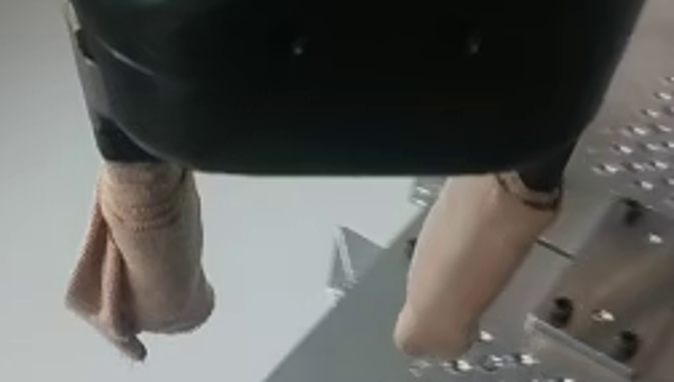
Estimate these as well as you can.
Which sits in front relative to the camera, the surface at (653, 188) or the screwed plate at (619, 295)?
the screwed plate at (619, 295)
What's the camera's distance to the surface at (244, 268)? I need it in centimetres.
41.1 centimetres
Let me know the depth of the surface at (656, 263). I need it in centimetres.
40.4 centimetres
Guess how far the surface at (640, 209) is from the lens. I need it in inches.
16.8 inches
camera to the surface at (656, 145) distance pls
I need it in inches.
18.7 inches
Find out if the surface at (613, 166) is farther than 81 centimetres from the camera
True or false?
false
